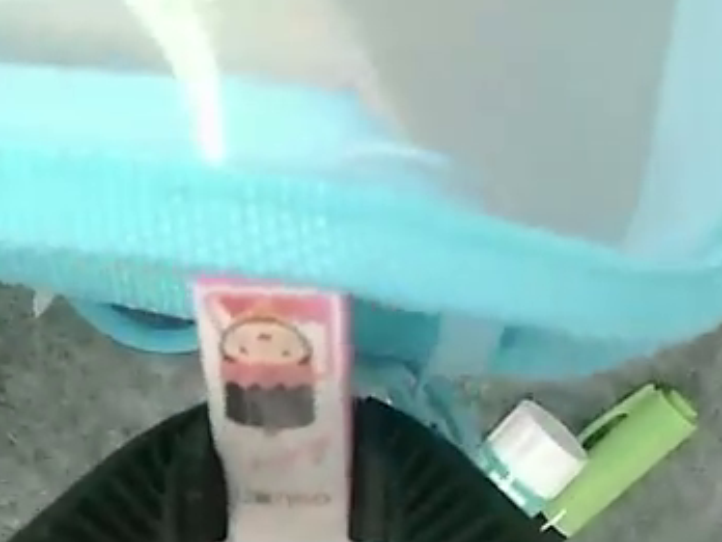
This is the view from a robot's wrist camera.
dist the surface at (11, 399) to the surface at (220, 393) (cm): 11.4
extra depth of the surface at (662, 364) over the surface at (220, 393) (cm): 9.7
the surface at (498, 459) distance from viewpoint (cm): 20.6
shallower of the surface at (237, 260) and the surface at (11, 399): surface at (237, 260)
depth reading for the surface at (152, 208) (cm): 9.6
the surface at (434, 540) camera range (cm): 10.4
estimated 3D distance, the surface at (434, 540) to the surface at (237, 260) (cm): 3.9
